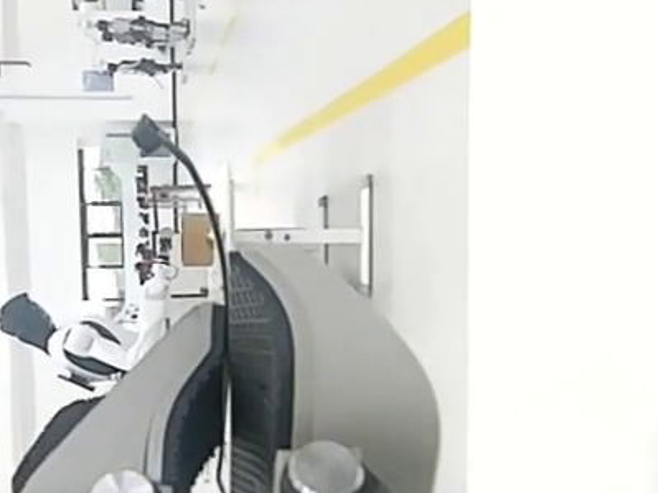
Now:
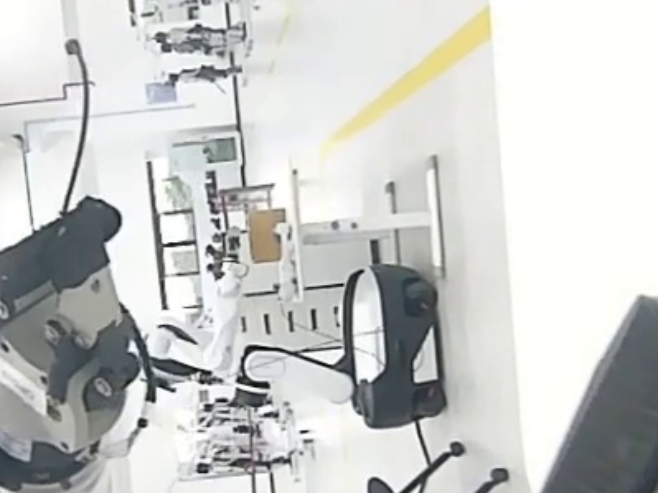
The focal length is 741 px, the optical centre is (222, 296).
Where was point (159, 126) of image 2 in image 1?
[93, 114]
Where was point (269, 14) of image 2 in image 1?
[215, 14]
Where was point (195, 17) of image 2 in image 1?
[139, 8]
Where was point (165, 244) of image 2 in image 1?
[91, 235]
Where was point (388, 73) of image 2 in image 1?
[330, 87]
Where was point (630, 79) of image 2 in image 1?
[620, 141]
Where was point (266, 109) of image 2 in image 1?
[204, 109]
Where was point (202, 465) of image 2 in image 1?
hidden
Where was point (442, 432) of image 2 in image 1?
hidden
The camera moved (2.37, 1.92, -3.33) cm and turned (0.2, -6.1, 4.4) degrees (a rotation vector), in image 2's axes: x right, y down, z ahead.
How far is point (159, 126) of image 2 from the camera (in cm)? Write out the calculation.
In image 1: (93, 114)
Lens distortion: small
Without the rotation = (93, 114) rotated by (-0.2, 6.1, -4.4) degrees = (160, 126)
Disparity in x = 160 - 159 = 1 px, too small to triangulate
Depth: about 711.6 cm
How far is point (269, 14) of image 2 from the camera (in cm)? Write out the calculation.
In image 1: (215, 14)
Lens distortion: small
Without the rotation = (215, 14) rotated by (-0.2, 6.1, -4.4) degrees = (272, 14)
Disparity in x = 272 - 269 = 3 px, too small to triangulate
Depth: about 621.2 cm
